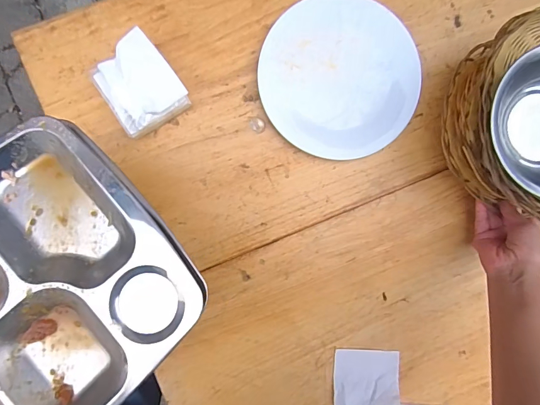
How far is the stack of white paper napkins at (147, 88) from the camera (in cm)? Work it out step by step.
Edges: (117, 42), (170, 119)
True span ≈ 11.7 cm
Span in the image = √((170 − 117)² + (119 − 42)²) = 93 px
Focal length ≈ 360 px
Distance = focal length × true span / span in the image = 360 × 11.7 / 93 = 45.3 cm
